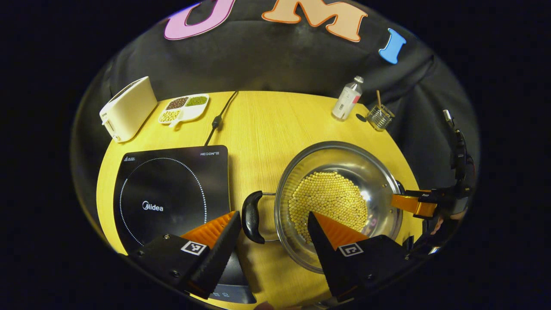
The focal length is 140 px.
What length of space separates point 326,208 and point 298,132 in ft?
0.736

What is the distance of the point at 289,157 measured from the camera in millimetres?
301

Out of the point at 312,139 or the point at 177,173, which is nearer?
the point at 177,173

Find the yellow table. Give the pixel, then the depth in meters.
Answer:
[262,125], 0.348 meters

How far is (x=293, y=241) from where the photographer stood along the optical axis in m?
0.170

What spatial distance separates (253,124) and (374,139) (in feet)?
1.425

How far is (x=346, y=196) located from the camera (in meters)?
0.244

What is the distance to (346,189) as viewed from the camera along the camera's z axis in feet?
0.827

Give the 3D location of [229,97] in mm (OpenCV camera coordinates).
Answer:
(-155, -234, 409)

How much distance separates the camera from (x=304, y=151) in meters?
0.209

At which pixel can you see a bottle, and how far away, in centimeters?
(348, 97), 34.4 centimeters

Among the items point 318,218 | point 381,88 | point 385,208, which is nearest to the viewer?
point 318,218

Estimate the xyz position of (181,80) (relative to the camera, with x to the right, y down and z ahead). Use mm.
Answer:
(-340, -319, 335)

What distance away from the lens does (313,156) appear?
8.90 inches

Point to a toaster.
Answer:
(128, 108)

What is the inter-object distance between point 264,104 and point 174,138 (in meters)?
0.294

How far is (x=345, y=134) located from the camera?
388 millimetres

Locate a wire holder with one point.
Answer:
(379,117)

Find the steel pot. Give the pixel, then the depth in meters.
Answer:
(340,203), 0.235 meters

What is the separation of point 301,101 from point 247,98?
193 millimetres

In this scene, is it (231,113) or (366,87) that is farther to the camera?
(366,87)

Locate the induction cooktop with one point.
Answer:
[172, 189]

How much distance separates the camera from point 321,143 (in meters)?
0.225
